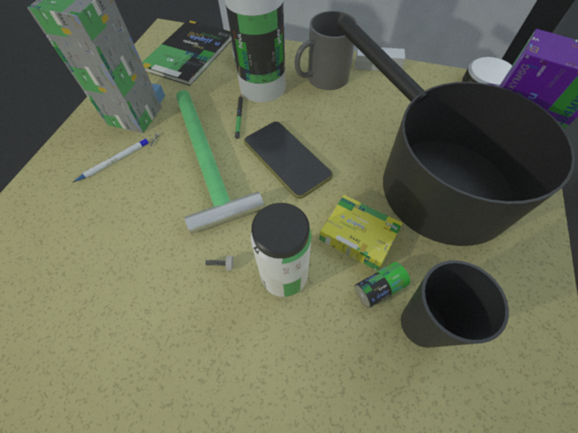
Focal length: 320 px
| nearer of the mug located at (326, 52) and the box located at (100, 58) | box |
| distance camera to the jar located at (282, 247) (metres) | 0.296 |
| estimated 3D distance, the box located at (100, 58) to the mug located at (326, 52) (metres) | 0.345 |
| the spot at (546, 165) depth value (metres) | 0.418 |
| camera proximity the spot at (498, 206) vs the pen located at (238, 117) | spot at (498, 206) |
| the spot at (212, 263) distance from lens (metres) | 0.425 |
